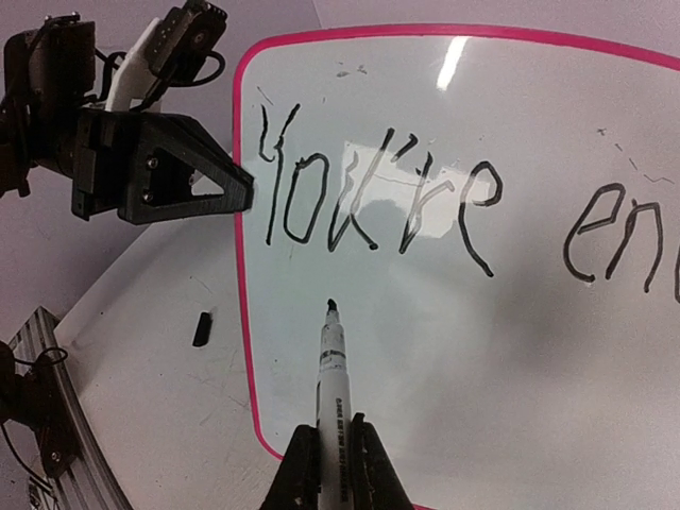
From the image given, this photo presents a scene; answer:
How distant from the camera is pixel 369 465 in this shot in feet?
0.232

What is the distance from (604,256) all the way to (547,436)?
0.348 ft

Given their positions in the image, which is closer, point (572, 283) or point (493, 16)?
point (572, 283)

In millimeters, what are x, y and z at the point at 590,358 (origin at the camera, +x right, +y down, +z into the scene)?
(126, 50, 143)

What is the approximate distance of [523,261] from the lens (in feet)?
0.487

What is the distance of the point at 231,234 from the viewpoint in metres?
0.490

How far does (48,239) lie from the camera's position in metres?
0.455

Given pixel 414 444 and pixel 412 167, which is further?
pixel 414 444

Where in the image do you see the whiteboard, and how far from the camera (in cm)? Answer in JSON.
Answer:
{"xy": [510, 351], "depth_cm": 16.2}

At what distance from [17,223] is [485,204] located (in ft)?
1.958

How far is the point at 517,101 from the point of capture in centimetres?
13.0

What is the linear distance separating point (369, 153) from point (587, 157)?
0.325ft

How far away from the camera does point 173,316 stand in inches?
16.98

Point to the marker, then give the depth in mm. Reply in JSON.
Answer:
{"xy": [333, 372], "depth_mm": 104}

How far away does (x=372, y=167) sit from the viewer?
0.550ft

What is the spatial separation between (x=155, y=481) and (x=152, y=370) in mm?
135

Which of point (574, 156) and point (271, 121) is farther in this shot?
point (271, 121)

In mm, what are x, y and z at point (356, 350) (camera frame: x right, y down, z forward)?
(14, 53, 202)

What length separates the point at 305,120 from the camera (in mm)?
175
